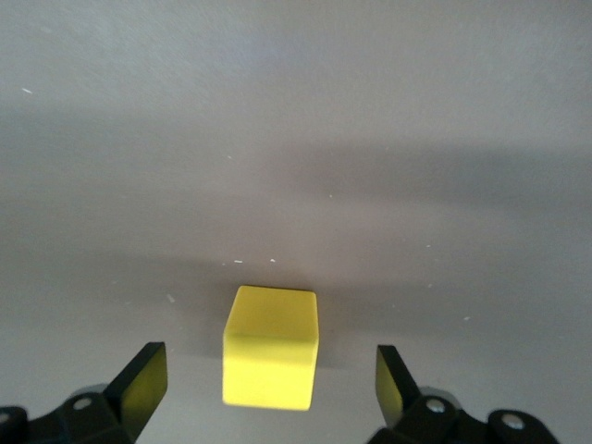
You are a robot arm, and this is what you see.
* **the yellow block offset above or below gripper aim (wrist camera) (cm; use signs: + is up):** 0.3
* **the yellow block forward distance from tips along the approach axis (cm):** 2.4
